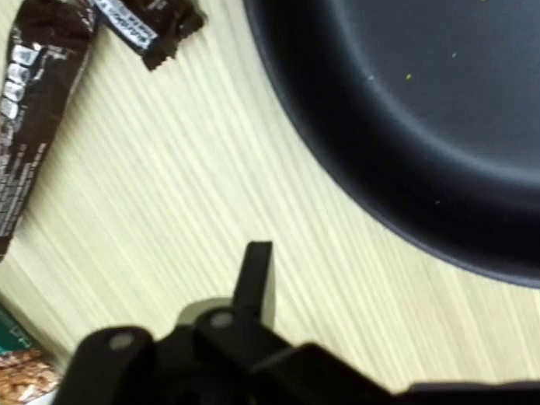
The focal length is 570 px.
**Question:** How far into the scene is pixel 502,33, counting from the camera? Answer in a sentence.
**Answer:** From the lens, pixel 502,33 is about 9.5 in away.

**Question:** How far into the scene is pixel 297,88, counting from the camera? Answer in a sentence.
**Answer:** From the lens, pixel 297,88 is about 8.4 in away.

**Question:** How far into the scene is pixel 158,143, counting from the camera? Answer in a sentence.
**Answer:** From the lens, pixel 158,143 is about 11.4 in away.

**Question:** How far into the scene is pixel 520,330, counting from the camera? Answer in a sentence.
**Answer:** From the lens, pixel 520,330 is about 12.2 in away.

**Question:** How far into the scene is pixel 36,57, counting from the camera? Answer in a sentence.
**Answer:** From the lens, pixel 36,57 is about 9.9 in away.

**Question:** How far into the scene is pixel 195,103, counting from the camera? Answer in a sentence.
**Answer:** From the lens, pixel 195,103 is about 11.0 in away.

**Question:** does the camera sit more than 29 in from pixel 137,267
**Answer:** No.

